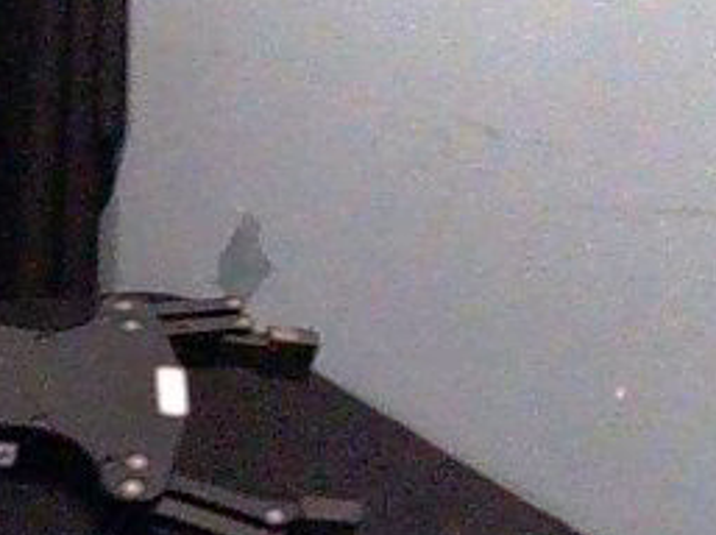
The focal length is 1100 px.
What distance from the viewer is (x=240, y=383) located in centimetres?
70.5

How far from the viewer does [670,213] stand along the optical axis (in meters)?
0.530

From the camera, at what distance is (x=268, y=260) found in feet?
2.572

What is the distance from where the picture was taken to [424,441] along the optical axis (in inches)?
25.47

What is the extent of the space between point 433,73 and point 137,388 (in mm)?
363

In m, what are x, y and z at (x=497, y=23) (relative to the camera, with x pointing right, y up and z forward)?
(0.070, 0.127, 0.602)

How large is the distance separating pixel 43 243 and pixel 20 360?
2.073 feet

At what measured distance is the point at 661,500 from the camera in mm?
542

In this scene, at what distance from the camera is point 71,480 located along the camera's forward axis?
1.019 feet

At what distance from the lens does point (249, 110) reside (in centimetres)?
78.9

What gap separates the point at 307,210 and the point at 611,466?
0.274 m

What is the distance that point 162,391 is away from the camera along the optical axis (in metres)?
0.328

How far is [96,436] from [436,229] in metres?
0.367

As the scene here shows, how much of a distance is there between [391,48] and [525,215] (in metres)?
0.141

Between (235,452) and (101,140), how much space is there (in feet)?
1.374

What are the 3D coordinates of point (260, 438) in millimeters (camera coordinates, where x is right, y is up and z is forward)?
(-57, -99, 629)

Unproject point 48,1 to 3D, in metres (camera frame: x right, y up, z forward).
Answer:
(-0.253, 0.220, 0.879)

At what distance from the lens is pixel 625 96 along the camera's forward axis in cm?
54.4
